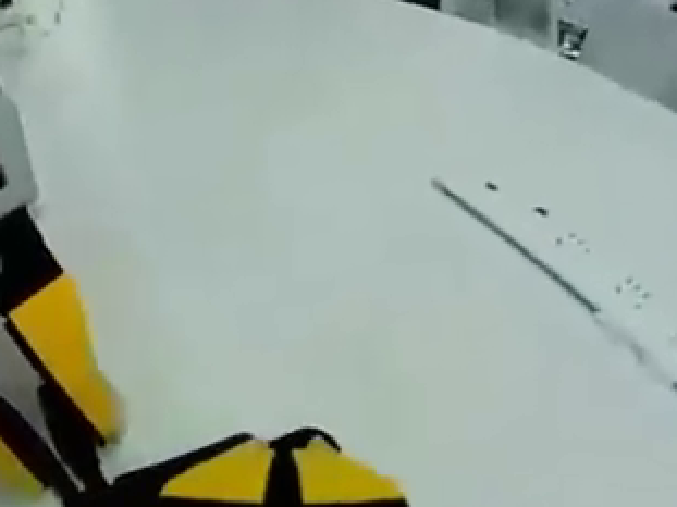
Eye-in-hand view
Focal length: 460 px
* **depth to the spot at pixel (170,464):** 11.9 centimetres
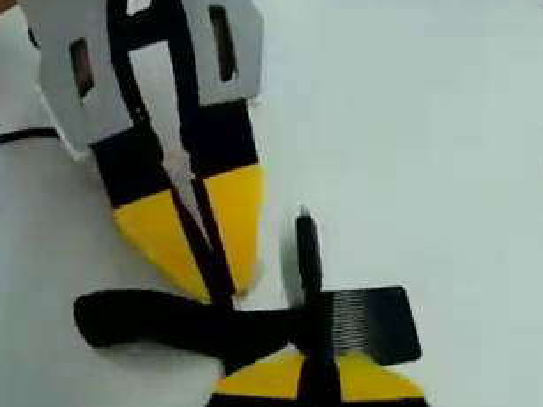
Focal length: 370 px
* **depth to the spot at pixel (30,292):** 13.7 centimetres
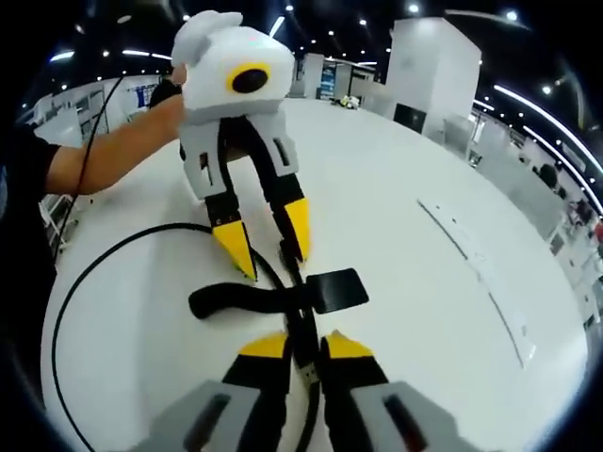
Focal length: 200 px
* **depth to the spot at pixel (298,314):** 13.6 centimetres
